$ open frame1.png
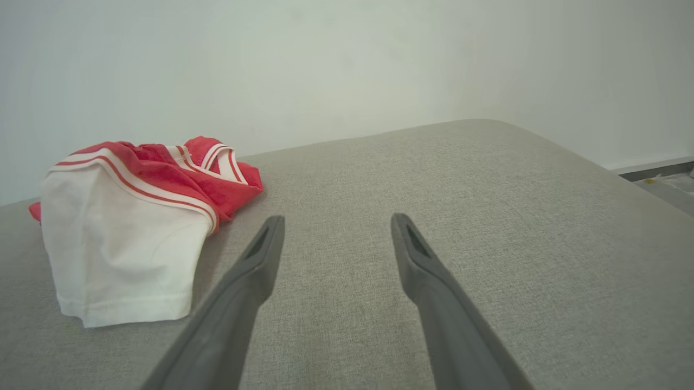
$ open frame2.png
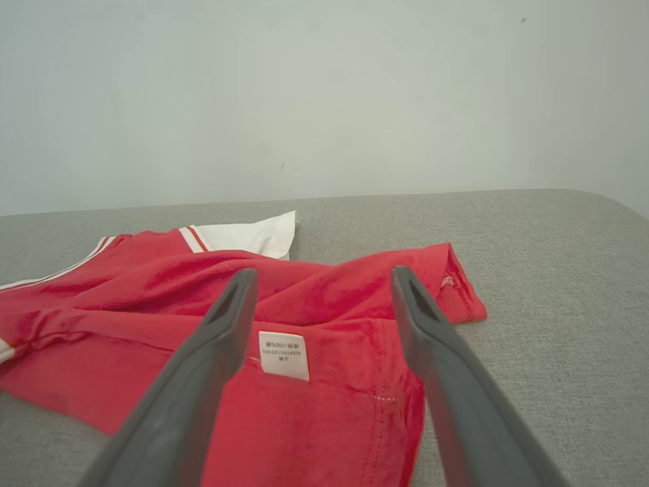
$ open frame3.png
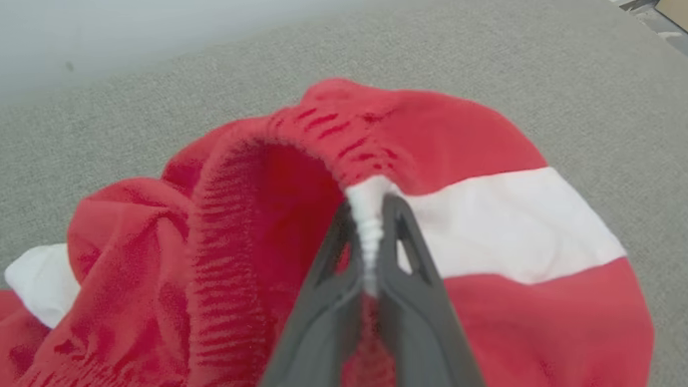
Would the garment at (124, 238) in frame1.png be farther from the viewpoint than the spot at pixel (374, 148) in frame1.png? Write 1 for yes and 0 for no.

0

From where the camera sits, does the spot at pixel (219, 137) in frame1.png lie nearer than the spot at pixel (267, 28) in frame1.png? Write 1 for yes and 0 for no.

0

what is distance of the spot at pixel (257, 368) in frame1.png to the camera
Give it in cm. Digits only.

16.3

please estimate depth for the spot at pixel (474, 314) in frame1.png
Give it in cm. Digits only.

6.7

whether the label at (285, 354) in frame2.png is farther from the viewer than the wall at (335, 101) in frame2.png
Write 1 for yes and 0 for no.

0

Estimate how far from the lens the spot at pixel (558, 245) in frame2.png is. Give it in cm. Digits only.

31.8

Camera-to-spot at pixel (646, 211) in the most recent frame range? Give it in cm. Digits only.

33.9

